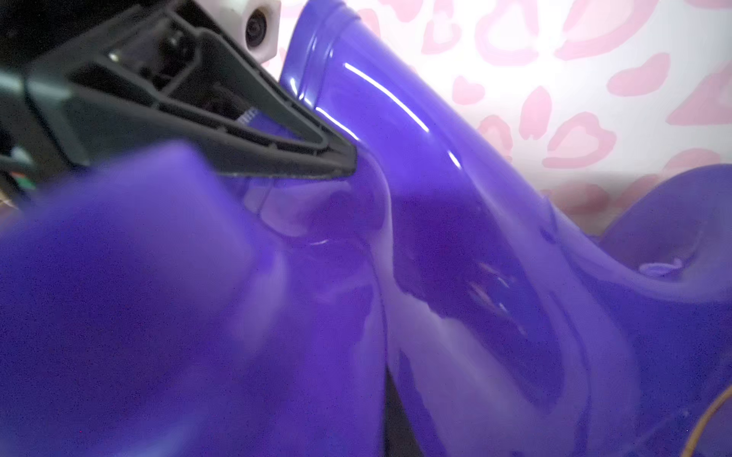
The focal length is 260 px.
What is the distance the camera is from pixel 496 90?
284mm

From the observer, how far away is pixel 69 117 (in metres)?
0.061

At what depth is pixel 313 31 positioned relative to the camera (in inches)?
4.74

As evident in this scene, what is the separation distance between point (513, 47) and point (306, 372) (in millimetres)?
319

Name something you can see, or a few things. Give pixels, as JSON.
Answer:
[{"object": "purple boot", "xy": [415, 158]}]

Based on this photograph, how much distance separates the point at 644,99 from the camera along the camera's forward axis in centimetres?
23.2

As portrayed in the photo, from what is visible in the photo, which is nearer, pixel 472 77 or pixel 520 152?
pixel 472 77

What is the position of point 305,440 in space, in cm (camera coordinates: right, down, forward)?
(-1.4, 4.7, 6.1)

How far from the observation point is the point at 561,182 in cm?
31.2

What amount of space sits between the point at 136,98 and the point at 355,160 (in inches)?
2.61

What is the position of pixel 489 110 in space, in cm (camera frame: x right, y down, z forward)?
(14.8, -13.0, 30.0)

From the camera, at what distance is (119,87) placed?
0.062 meters

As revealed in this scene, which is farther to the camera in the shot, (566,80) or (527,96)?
(527,96)

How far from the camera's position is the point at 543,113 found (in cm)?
27.6

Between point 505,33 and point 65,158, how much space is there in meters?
0.326

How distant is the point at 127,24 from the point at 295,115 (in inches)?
1.94

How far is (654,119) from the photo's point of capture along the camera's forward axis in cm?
23.6

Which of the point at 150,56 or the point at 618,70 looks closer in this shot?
the point at 150,56
